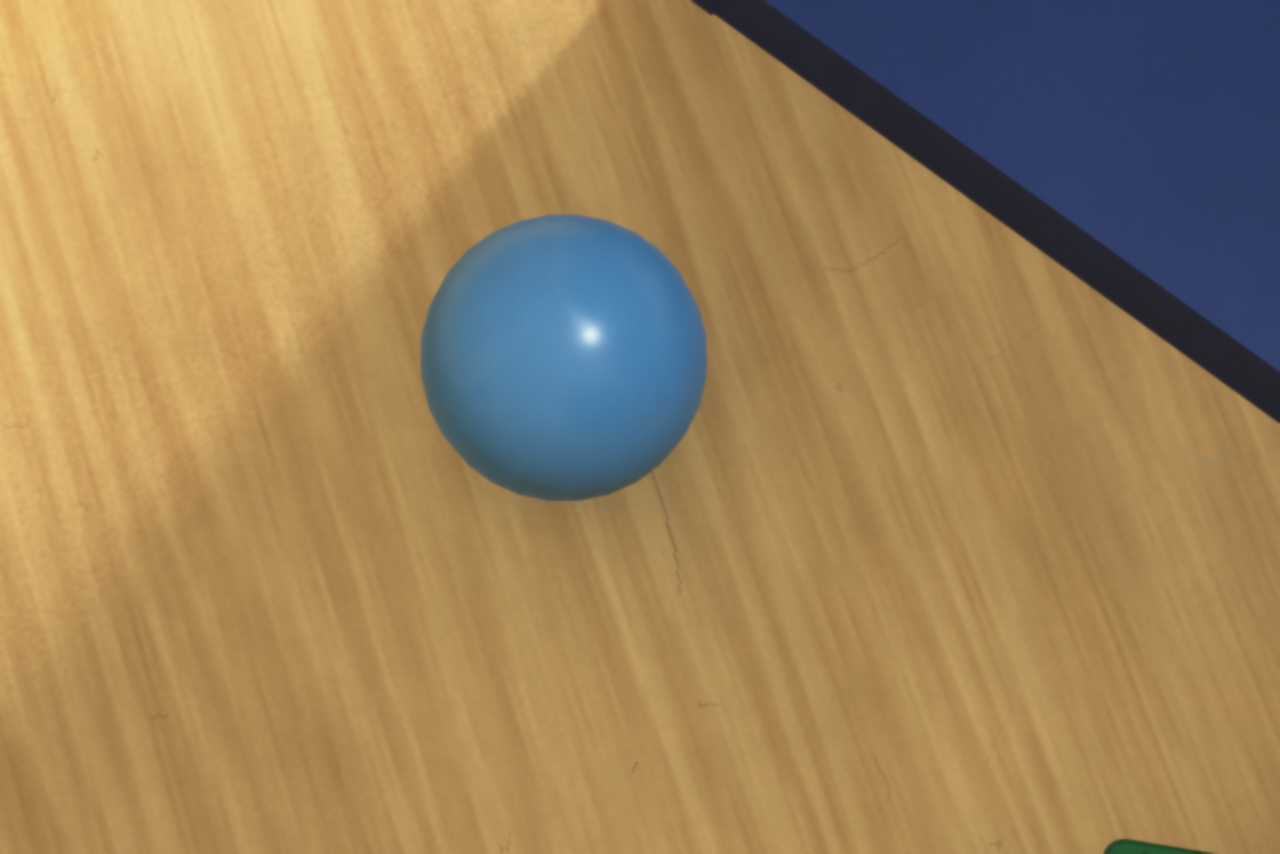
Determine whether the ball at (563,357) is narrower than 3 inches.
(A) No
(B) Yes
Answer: (B) Yes
